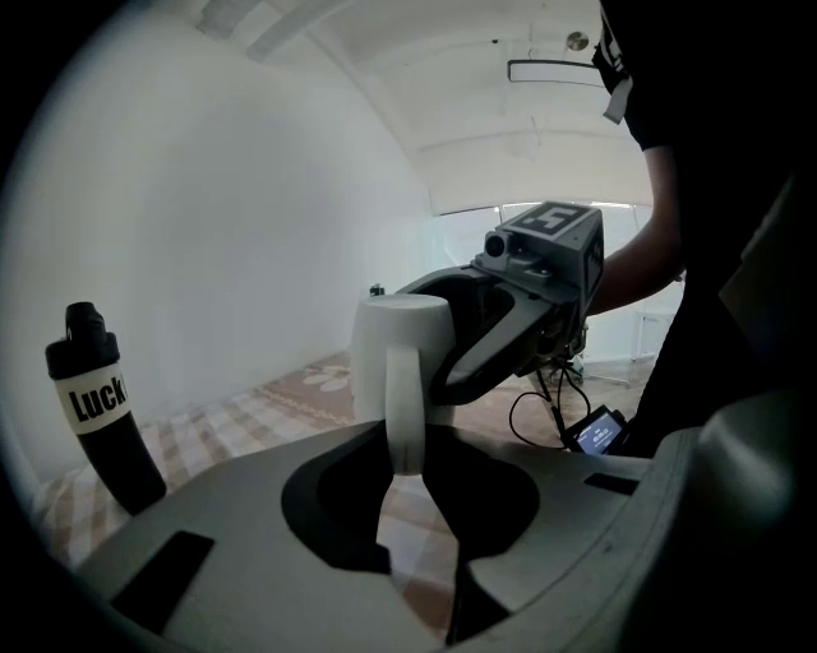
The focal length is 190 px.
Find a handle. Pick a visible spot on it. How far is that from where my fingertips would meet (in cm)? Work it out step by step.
Where the fingertips would meet: pixel (422, 413), depth ≈ 11.0 cm
Handle: pixel (404, 402), depth ≈ 8.6 cm
Forward = object depth − fingertip depth = 8.6 − 11.0 = -2.4 cm
Right of the fingertips ≈ -1.0 cm
Down from the fingertips ≈ -1.7 cm
Total distance = √(forward² + right² + down²) = √((-2.4)² + (-1.0)² + (-1.7)²) = 3.1 cm
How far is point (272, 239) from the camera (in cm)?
45.7
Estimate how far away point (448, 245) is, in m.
2.941
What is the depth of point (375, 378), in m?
0.104
